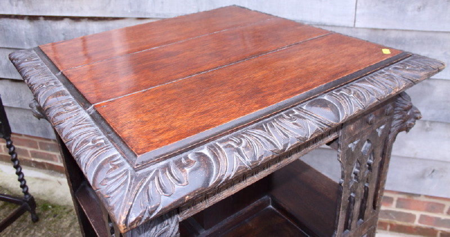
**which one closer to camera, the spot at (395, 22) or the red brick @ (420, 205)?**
The spot at (395, 22).

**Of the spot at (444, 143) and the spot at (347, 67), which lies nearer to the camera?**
The spot at (347, 67).

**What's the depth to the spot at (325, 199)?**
~2.11 metres.

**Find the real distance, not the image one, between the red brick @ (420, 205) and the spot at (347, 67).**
~1.13 metres.

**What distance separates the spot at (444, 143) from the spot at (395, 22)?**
~0.55 metres.

